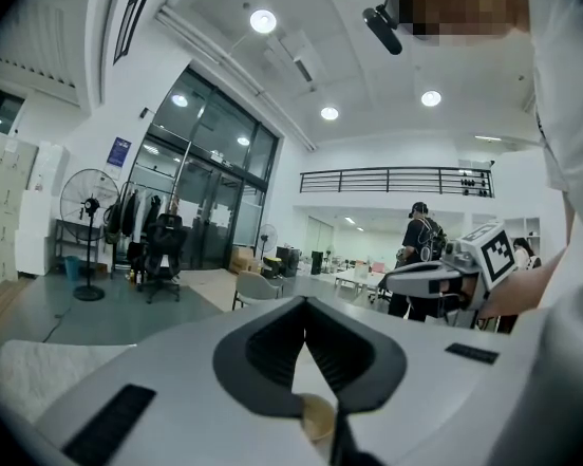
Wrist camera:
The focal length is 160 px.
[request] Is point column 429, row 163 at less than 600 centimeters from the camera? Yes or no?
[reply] yes
